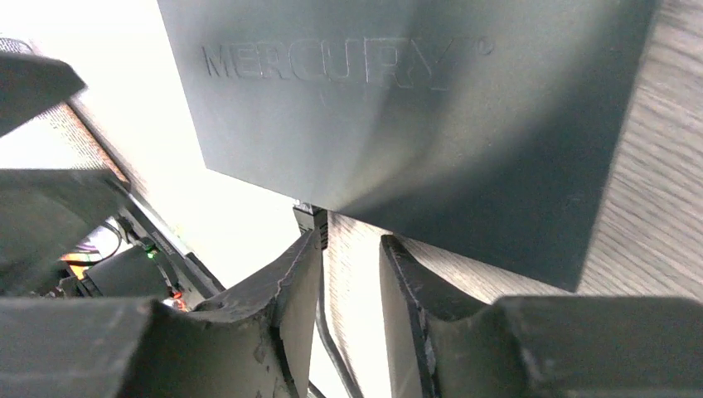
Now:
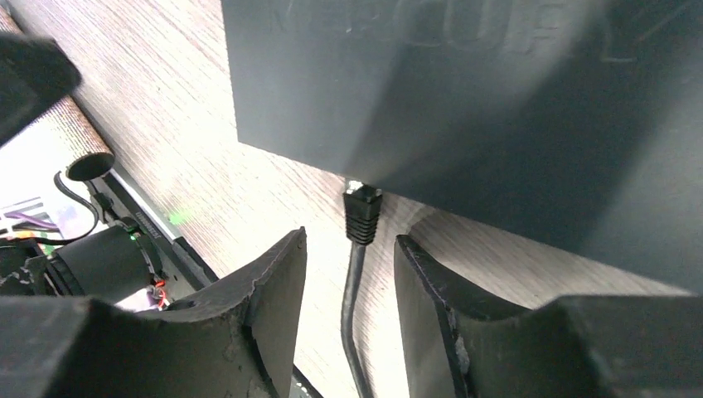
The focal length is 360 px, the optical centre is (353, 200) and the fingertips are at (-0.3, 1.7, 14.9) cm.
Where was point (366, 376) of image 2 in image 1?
[351, 372]
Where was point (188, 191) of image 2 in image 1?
[191, 211]
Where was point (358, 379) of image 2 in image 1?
[342, 375]
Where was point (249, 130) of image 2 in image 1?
[211, 158]
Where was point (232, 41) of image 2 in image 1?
[186, 84]
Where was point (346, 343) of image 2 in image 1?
[324, 340]
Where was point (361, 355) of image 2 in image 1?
[344, 352]
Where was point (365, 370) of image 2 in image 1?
[349, 367]
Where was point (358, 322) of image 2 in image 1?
[335, 322]
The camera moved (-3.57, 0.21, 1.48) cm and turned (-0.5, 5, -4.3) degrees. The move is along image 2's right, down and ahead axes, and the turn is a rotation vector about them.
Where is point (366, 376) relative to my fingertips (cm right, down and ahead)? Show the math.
Match in image 1: (351, 372)
Lens distortion: small
With the camera's turn undone = (351, 372) rotated by (0.5, -5, 4.3) degrees = (307, 367)
Disparity in x = 307 - 366 = -59 px
Pixels from centre = 307 - 353 = -46 px
Depth = (focal length * move right - pixels from centre * move ahead) / disparity = (360 * (-3.57) - (-46) * 1.48) / (-59) = (-1285.2 - (-68.08)) / (-59) = -1217.12 / (-59) = 20.6 cm
Right of the camera = (x - centre x) * depth / focal length = (366 - 353) * 20.6 / 360 = 0.7 cm
Down from the camera = (y - centre y) * depth / focal length = (376 - 200) * 20.6 / 360 = 10.1 cm
Offset = (right, down, depth) - fingertips = (0.7, 10.1, 20.6) - (-0.3, 1.7, 14.9) = (1.0, 8.4, 5.7) cm
Is that point where the fingertips would close? no
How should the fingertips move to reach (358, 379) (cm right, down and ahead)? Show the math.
Match in image 1: (342, 375)
Lens distortion: small
With the camera's turn undone = (342, 375) rotated by (0.5, -5, 4.3) degrees = (297, 370)
Disparity in x = 297 - 358 = -61 px
Pixels from centre = 297 - 353 = -56 px
Depth = (focal length * move right - pixels from centre * move ahead) / disparity = (360 * (-3.57) - (-56) * 1.48) / (-61) = (-1285.2 - (-82.88)) / (-61) = -1202.32 / (-61) = 19.7 cm
Right of the camera = (x - centre x) * depth / focal length = (358 - 353) * 19.7 / 360 = 0.3 cm
Down from the camera = (y - centre y) * depth / focal length = (379 - 200) * 19.7 / 360 = 9.8 cm
Offset = (right, down, depth) - fingertips = (0.3, 9.8, 19.7) - (-0.3, 1.7, 14.9) = (0.6, 8.1, 4.8) cm
Is that point where the fingertips would close? no
